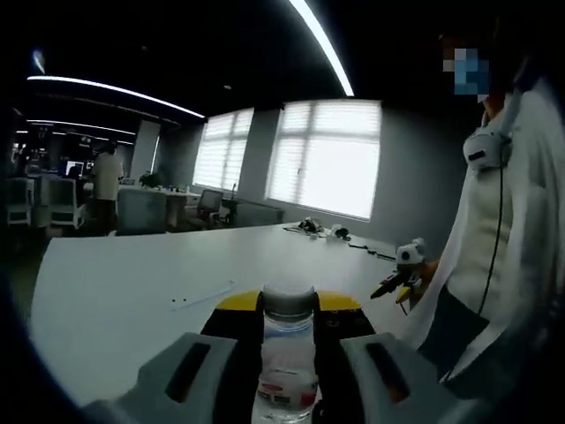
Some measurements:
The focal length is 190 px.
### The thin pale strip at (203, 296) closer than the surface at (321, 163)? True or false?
true

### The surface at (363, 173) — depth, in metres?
about 2.410 metres

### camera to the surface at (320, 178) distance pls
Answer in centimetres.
about 272.4 centimetres

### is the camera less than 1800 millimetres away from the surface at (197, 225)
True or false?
false

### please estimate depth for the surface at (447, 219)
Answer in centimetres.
about 176.7 centimetres

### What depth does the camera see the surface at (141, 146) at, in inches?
about 156.3 inches

